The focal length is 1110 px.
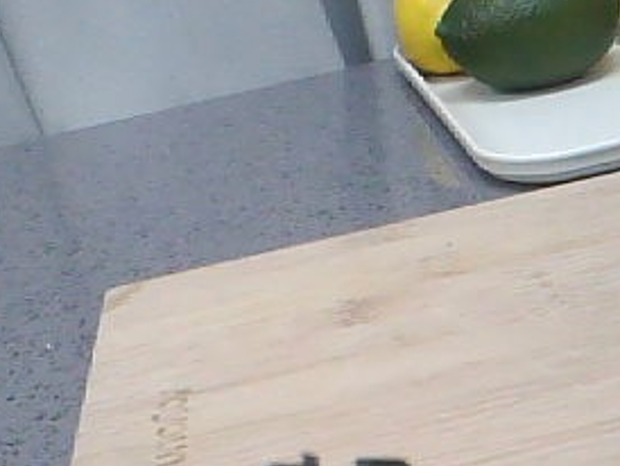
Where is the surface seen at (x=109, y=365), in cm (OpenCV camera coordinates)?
(-5.8, 3.9, 32.2)

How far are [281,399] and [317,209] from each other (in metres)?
0.184

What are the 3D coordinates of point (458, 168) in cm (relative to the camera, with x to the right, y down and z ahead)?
(6.3, -2.7, 46.7)

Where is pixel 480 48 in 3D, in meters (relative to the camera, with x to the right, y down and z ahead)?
(0.080, -0.086, 0.521)

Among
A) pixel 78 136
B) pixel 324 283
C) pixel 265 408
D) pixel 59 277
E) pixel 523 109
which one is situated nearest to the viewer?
pixel 265 408

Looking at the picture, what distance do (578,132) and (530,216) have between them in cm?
12.1

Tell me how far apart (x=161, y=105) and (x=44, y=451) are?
0.394 meters

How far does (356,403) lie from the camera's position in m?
0.272

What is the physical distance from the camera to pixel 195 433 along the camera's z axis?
275mm

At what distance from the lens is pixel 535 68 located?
52.1cm

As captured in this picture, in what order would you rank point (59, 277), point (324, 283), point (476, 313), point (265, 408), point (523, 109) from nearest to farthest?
point (265, 408) → point (476, 313) → point (324, 283) → point (59, 277) → point (523, 109)

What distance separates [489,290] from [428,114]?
0.806ft

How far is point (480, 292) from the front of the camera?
1.039 feet

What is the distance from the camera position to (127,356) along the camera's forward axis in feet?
1.066

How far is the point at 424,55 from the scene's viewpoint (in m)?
0.586

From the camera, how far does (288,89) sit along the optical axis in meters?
0.664

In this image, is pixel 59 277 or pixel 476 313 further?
pixel 59 277

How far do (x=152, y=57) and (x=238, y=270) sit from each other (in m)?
0.333

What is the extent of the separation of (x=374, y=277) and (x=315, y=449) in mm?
94

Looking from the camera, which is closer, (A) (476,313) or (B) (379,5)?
(A) (476,313)

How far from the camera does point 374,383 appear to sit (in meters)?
0.280

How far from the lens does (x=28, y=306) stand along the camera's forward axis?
0.425m
